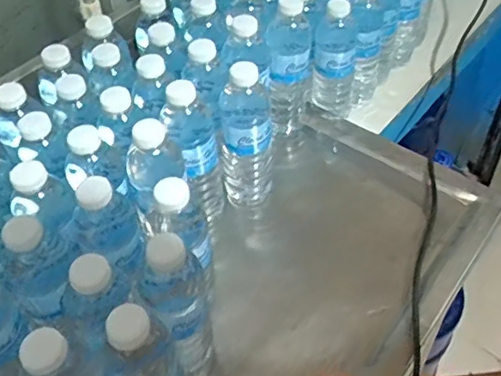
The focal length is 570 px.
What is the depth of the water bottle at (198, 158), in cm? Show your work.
Endpoints: (166, 84), (223, 211)
Actual span ~ 16.1 cm
Apparent span = sqrt((223 - 166)**2 + (211 - 84)**2) = 139 px
Depth = focal length * actual span / apparent span = 570 * 16.1 / 139 = 66.0 cm
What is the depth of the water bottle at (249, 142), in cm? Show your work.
Endpoints: (240, 61), (252, 207)
Actual span ~ 17.5 cm
Apparent span = sqrt((252 - 240)**2 + (207 - 61)**2) = 146 px
Depth = focal length * actual span / apparent span = 570 * 17.5 / 146 = 68.3 cm
